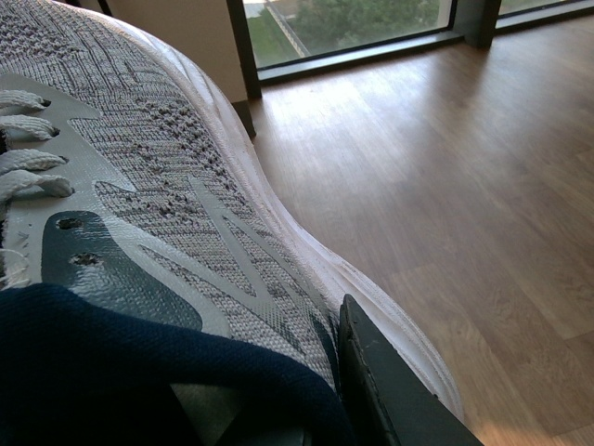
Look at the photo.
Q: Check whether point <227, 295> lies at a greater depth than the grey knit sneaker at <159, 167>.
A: no
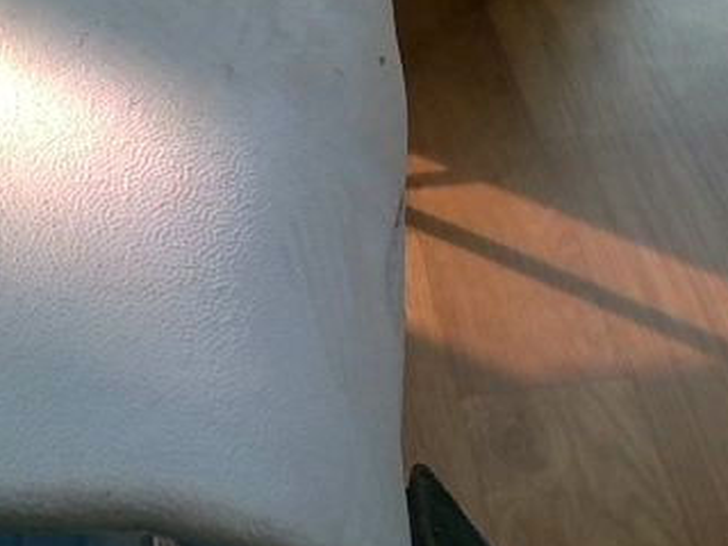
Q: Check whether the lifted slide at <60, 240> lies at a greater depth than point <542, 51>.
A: no
